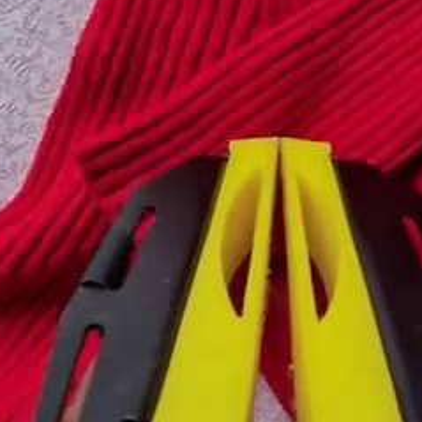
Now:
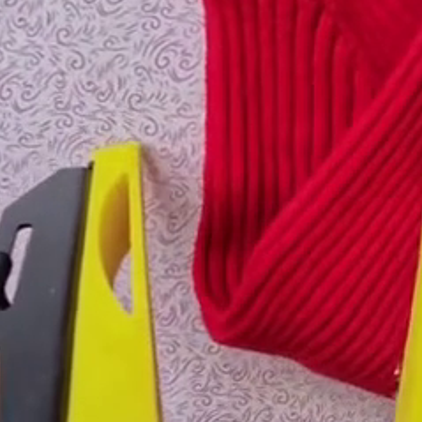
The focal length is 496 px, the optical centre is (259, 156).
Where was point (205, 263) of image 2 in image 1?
[52, 121]
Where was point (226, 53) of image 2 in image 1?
out of view
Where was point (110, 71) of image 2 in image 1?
out of view
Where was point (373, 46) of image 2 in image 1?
out of view
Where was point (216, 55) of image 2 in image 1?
out of view
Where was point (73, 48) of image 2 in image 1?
out of view
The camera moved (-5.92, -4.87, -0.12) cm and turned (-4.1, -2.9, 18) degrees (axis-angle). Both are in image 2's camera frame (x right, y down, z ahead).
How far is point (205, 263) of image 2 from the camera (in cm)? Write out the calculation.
Match in image 1: (52, 121)
Lens distortion: too large to triangulate
Depth ≈ 21.0 cm
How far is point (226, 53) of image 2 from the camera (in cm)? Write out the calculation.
Match in image 1: out of view, so can't triangulate
Depth ≈ 19.9 cm
